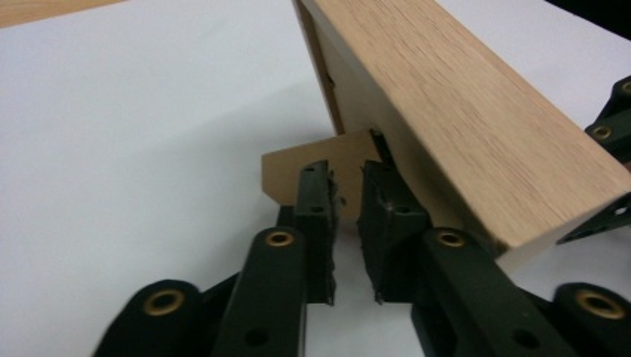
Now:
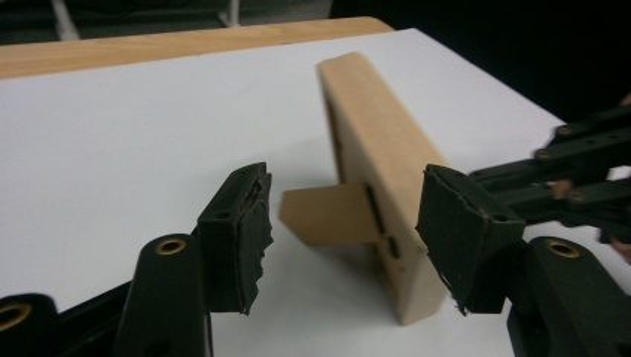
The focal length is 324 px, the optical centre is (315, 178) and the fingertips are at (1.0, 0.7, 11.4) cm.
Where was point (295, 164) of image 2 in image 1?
[277, 119]
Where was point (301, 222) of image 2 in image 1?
[289, 194]
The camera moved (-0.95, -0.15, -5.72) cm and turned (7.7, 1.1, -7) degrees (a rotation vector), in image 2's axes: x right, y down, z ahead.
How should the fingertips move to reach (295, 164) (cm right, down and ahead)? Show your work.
In image 1: (277, 119)
Lens distortion: small
Without the rotation = (277, 119) rotated by (-7.7, -1.1, 7) degrees = (276, 159)
Disparity in x = 276 - 295 = -19 px
Pixels from centre = 276 - 315 = -39 px
Depth = (focal length * move right - pixels from centre * move ahead) / disparity = (324 * (-0.95) - (-39) * (-5.72)) / (-19) = (-307.8 - 223.08) / (-19) = -530.88 / (-19) = 27.9 cm
Right of the camera = (x - centre x) * depth / focal length = (295 - 315) * 27.9 / 324 = -1.7 cm
Down from the camera = (y - centre y) * depth / focal length = (164 - 178) * 27.9 / 324 = -1.2 cm
From the fingertips = (right, down, depth) - fingertips = (-1.7, -1.2, 27.9) - (1.0, 0.7, 11.4) = (-2.7, -1.9, 16.5) cm
Between the fingers? no
